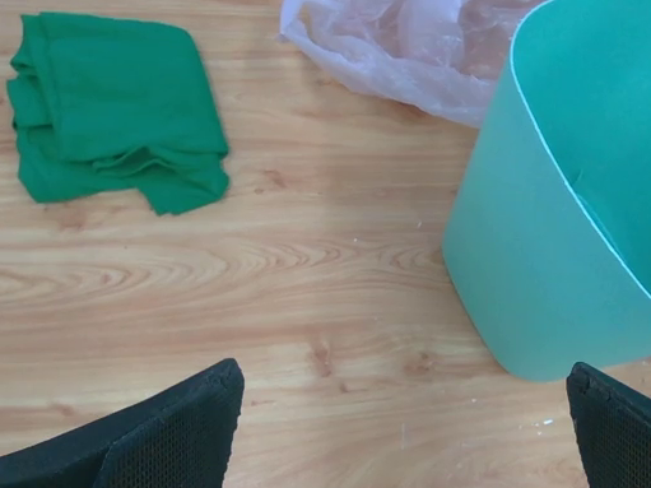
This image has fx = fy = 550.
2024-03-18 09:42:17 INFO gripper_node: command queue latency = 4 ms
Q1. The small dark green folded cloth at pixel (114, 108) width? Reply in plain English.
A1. 0.18 meters

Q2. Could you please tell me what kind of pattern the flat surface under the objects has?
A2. A light brown wood grain

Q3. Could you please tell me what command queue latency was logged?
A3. 4 ms

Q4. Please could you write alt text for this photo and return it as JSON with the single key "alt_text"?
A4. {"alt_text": "A folded green cloth, a crumpled clear plastic bag and a teal open container on a wood-grain surface, seen between two dark gripper fingers."}

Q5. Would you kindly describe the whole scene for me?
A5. A folded green cloth lies on a light wood-grain surface, with a teal, open-topped container on the right and a crumpled translucent plastic bag near the top. Two dark, textured gripper fingers reach in from the bottom corners.

